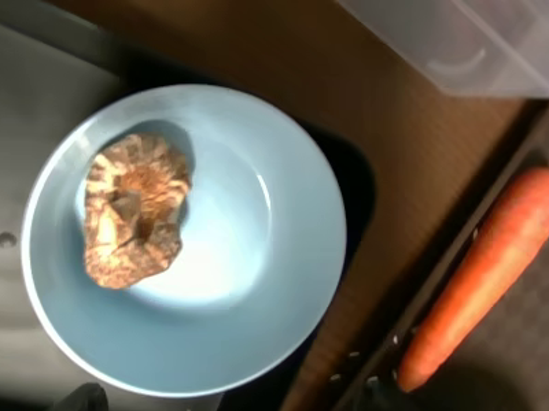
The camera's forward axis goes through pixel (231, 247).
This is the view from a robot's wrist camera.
I'm trying to figure out where the short orange carrot is compared to the tips of the gripper fingers. Can you give me x, y, z in m? The axes follow the camera: x right, y down, z forward.
Answer: 0.149, -0.051, 0.128
Locate the light-blue cup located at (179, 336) in 3D relative to the camera. Output x, y, z in m, where the axes are x right, y down, z forward.
Answer: -0.024, 0.040, 0.200
